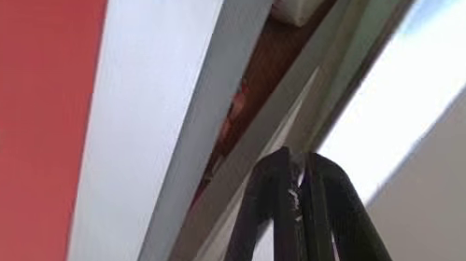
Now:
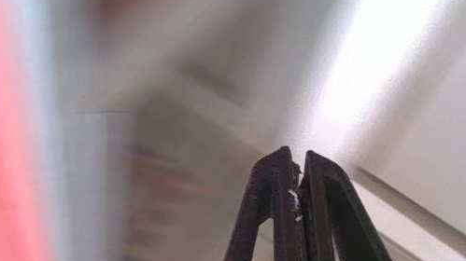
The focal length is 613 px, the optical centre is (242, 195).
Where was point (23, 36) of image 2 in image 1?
out of view
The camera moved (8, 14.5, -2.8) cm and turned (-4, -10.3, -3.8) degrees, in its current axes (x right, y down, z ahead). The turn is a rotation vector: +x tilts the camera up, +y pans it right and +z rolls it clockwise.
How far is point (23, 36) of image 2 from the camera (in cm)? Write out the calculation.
Match in image 1: out of view, so can't triangulate
Depth by eye ≈ 30.7 cm
